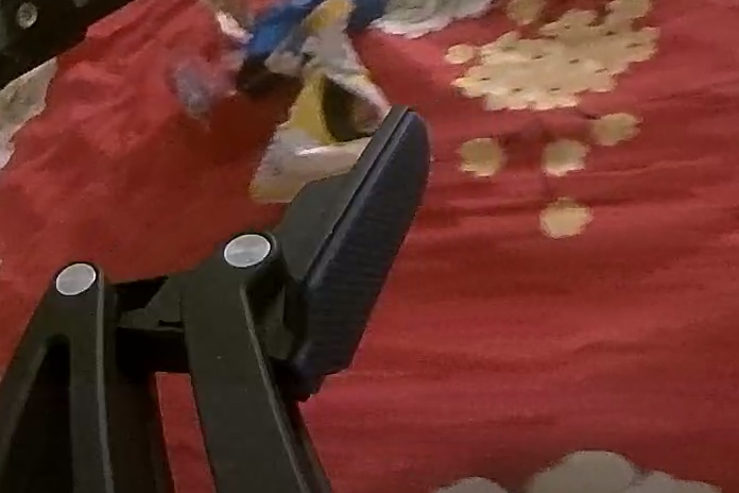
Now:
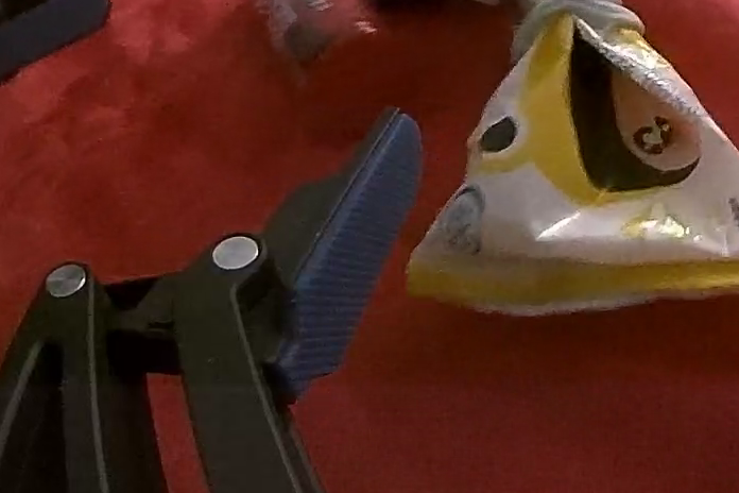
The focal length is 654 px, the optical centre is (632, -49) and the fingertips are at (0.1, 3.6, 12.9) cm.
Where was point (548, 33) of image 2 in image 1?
[309, 78]
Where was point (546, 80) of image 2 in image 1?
[306, 100]
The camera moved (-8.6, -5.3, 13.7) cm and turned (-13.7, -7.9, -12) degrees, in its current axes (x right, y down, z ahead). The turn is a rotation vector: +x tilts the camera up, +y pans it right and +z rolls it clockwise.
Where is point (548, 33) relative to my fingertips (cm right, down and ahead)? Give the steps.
In image 1: (309, 78)
Lens distortion: noticeable, but triangulation still works here
Without the rotation = (309, 78) rotated by (13.7, 7.9, 12) degrees = (414, -138)
Parallax in y = -138 − 33 = -171 px
Pixels from centre = -138 − (-49) = -89 px
Depth = (focal length × move down − pixels from centre × move ahead) / parallax = (654 × (-5.3) − (-89) × 13.7) / (-171) = (-3466.2 − (-1219.3)) / (-171) = -2246.9 / (-171) = 13.1 cm
Right of the camera = (x − centre x) × depth / focal length = (548 − 632) × 13.1 / 654 = -1.7 cm
Down from the camera = (y − centre y) × depth / focal length = (33 − (-49)) × 13.1 / 654 = 1.6 cm
From the fingertips = (right, down, depth) − fingertips = (-1.7, 1.6, 13.1) − (0.1, 3.6, 12.9) = (-1.8, -2.0, 0.2) cm
Between the fingers? no
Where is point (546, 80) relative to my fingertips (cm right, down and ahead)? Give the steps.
In image 1: (306, 100)
Lens distortion: noticeable, but triangulation still works here
Without the rotation = (306, 100) rotated by (13.7, 7.9, 12) degrees = (409, -118)
Parallax in y = -118 − 80 = -198 px
Pixels from centre = -118 − (-49) = -69 px
Depth = (focal length × move down − pixels from centre × move ahead) / parallax = (654 × (-5.3) − (-69) × 13.7) / (-198) = (-3466.2 − (-945.3)) / (-198) = -2520.9 / (-198) = 12.7 cm
Right of the camera = (x − centre x) × depth / focal length = (546 − 632) × 12.7 / 654 = -1.7 cm
Down from the camera = (y − centre y) × depth / focal length = (80 − (-49)) × 12.7 / 654 = 2.5 cm
From the fingertips = (right, down, depth) − fingertips = (-1.7, 2.5, 12.7) − (0.1, 3.6, 12.9) = (-1.8, -1.1, -0.2) cm
Between the fingers? maybe
